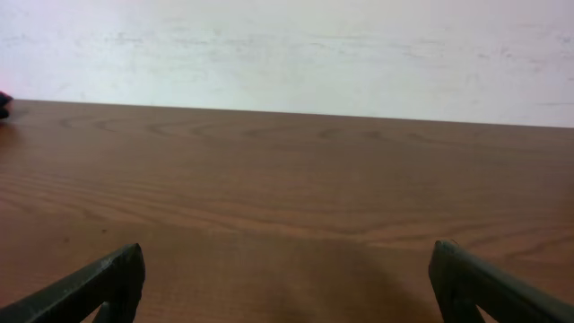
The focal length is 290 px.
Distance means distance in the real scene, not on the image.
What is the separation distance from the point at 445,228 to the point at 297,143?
0.267 metres

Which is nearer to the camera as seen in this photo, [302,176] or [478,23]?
[302,176]

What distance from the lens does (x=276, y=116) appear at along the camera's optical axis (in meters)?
0.617

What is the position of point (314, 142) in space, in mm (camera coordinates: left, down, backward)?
(-54, -32, -521)

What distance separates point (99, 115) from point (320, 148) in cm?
48.0

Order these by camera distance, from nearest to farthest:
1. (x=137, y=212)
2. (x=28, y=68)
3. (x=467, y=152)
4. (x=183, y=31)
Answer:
(x=137, y=212)
(x=467, y=152)
(x=183, y=31)
(x=28, y=68)

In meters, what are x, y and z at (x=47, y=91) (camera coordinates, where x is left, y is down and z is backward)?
(0.560, -0.164, -0.683)

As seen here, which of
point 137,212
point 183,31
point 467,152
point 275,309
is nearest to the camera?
point 275,309

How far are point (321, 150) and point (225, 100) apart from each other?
263mm

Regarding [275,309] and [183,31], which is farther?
[183,31]

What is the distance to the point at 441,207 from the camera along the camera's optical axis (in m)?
0.372

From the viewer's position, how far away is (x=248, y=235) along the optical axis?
0.332m

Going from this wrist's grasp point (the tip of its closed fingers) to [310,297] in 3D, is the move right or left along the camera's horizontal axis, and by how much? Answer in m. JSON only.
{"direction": "right", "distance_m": 0.025}

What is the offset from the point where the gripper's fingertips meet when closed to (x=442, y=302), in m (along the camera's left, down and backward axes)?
(-0.048, 0.008, 0.007)

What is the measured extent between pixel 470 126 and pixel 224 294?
56.2 centimetres

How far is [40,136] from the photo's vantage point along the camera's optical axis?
1.753 ft

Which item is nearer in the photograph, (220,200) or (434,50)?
(220,200)

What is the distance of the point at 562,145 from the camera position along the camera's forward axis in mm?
509

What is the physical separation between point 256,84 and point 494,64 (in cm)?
45.1

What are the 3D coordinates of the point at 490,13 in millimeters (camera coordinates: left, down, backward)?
(-352, -250, -492)

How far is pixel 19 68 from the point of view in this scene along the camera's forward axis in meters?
0.664

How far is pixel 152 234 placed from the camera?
33.3 centimetres

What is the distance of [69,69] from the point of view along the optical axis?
64.7cm

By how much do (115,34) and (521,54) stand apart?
0.781 meters

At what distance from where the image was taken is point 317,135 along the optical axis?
54.5 cm

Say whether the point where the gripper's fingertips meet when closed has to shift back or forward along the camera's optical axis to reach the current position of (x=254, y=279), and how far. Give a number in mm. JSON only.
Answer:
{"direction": "forward", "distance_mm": 189}

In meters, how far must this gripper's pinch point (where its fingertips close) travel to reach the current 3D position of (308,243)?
0.236
